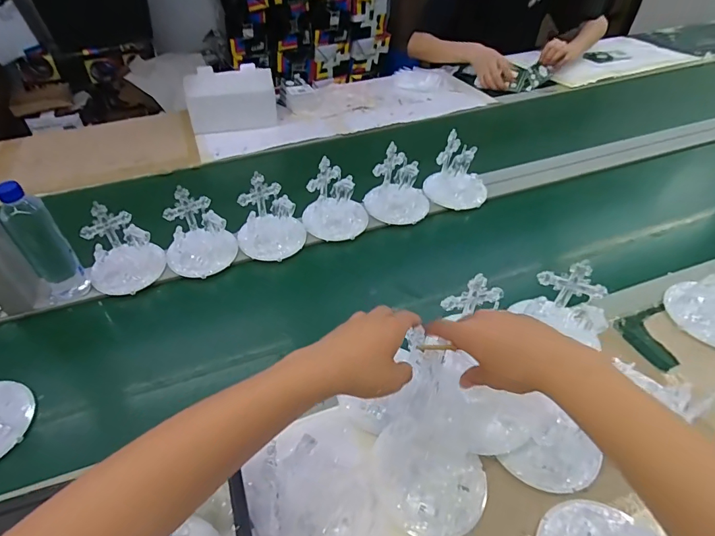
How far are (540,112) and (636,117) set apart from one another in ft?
1.385

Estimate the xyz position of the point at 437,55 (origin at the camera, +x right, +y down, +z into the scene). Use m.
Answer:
(0.261, -0.713, 1.419)

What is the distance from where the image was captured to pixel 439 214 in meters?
0.894

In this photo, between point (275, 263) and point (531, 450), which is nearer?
point (531, 450)

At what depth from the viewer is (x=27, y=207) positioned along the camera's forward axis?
1.878ft

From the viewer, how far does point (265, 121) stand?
1.148m

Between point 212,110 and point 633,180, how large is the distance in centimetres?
194.3

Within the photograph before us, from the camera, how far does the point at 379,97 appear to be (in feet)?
4.156

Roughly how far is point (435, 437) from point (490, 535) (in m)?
0.110

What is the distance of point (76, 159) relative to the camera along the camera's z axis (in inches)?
40.59

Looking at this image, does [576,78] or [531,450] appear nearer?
[531,450]

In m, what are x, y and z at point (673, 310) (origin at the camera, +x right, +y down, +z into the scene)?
(0.488, 0.066, 0.700)

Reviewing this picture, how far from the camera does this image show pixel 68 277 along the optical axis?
2.220 ft

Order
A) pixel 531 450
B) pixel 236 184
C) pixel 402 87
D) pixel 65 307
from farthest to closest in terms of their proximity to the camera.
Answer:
pixel 402 87
pixel 236 184
pixel 65 307
pixel 531 450

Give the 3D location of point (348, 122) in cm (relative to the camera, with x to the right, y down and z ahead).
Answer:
(-3.1, -39.8, 113.2)

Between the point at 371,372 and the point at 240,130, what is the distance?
95.8 centimetres

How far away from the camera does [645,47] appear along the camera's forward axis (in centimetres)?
158.0

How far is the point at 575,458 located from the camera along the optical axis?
50.7 centimetres

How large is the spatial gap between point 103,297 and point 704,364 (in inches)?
36.83

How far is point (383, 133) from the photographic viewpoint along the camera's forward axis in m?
1.125

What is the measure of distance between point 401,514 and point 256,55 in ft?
8.877

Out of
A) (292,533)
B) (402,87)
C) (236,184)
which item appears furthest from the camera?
(402,87)

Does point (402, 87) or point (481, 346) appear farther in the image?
point (402, 87)
